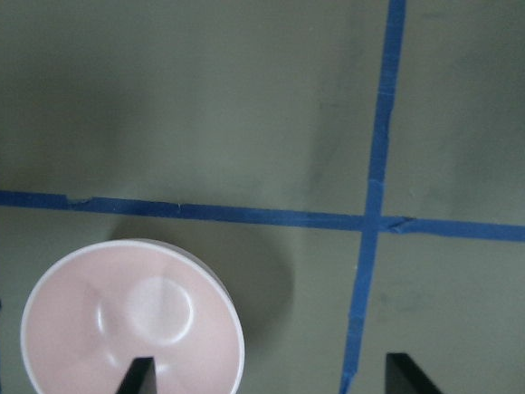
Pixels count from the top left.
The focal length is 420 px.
Prompt: Straight-line distance, gripper fingertips to the bowl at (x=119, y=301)?
A) 31 mm
B) 85 mm
C) 140 mm
D) 51 mm
Response: C)

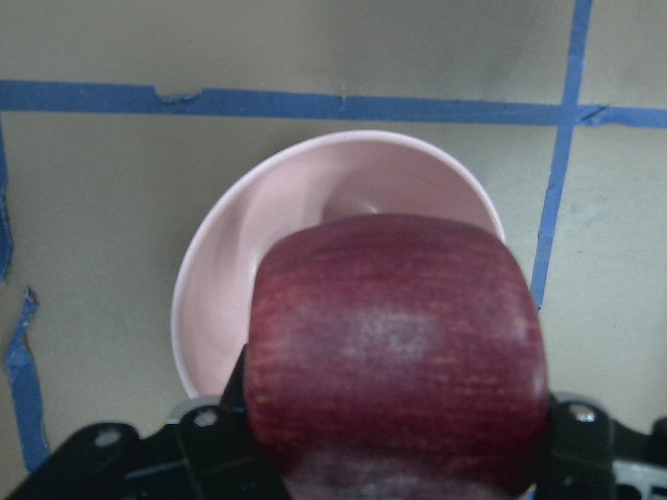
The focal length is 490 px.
Prompt: Straight-line distance, gripper fingertips to the apple?
A) 55 mm
B) 33 mm
Response: A)

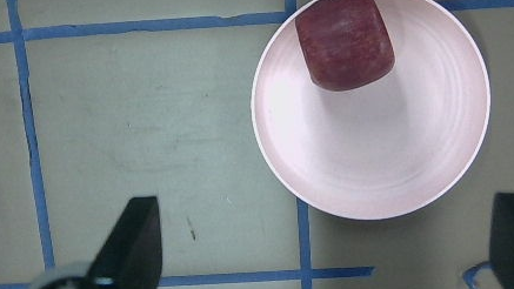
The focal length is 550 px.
Prompt: Straight-line distance, gripper fingertips to the apple?
A) 113 mm
B) 243 mm
C) 357 mm
D) 166 mm
Response: B)

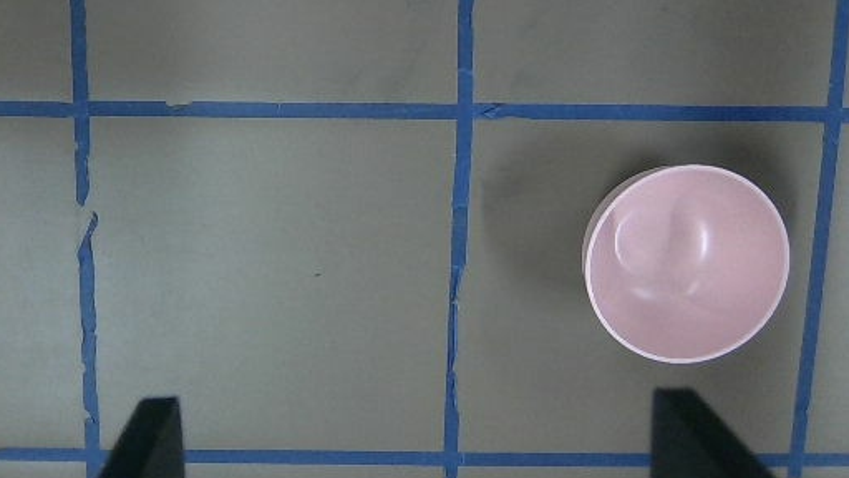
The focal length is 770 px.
Prompt: Straight-line distance, gripper fingertips to the bowl at (x=685, y=243)?
A) 206 mm
B) 106 mm
C) 397 mm
D) 768 mm
Response: C)

